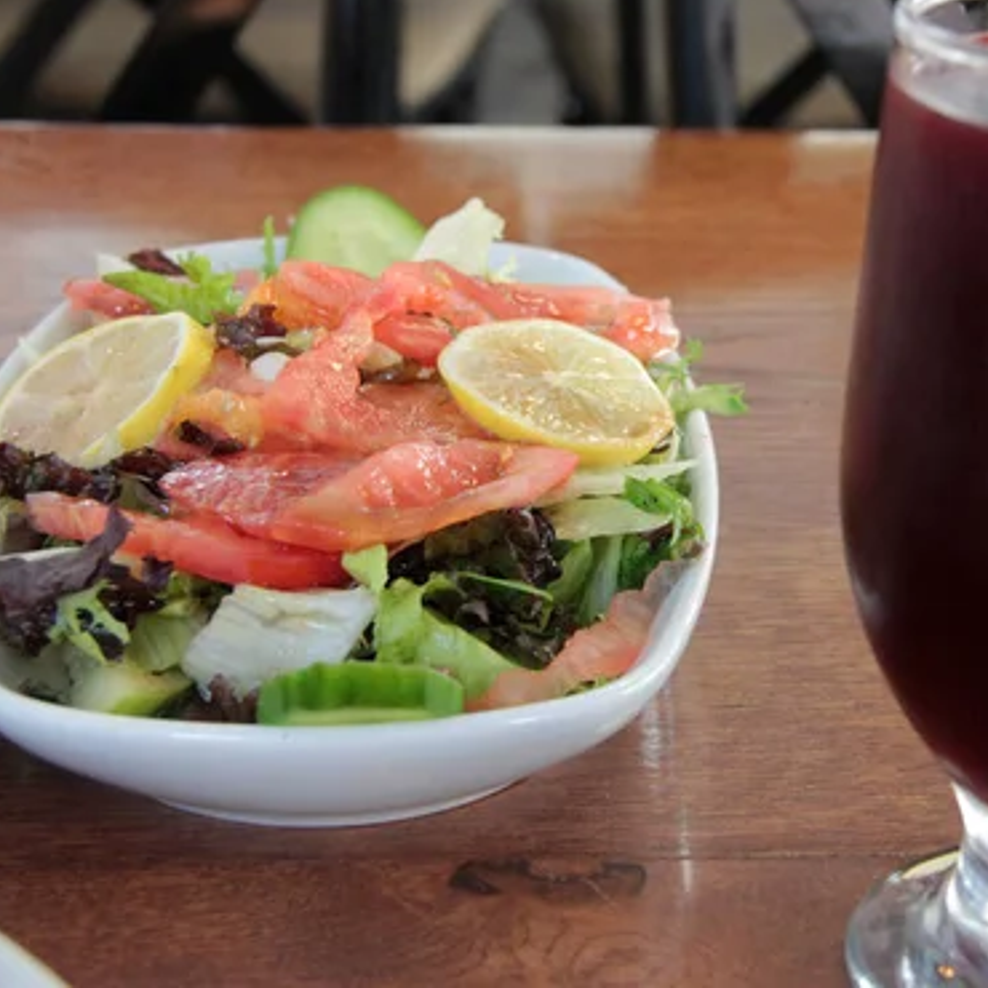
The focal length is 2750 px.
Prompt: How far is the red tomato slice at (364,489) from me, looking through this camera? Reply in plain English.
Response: The camera sees the red tomato slice at (364,489) at a depth of 0.471 m.

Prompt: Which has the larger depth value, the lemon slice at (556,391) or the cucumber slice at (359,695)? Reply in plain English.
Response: Depth comparison of the lemon slice at (556,391) and the cucumber slice at (359,695): the farther is the lemon slice.

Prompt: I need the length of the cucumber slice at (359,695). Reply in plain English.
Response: Based on the photo, the length of the cucumber slice at (359,695) is estimated at 0.032 m.

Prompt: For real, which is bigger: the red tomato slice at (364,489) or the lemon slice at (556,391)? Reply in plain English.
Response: Between the red tomato slice at (364,489) and the lemon slice at (556,391), the one that would be longer end to end is the red tomato slice.

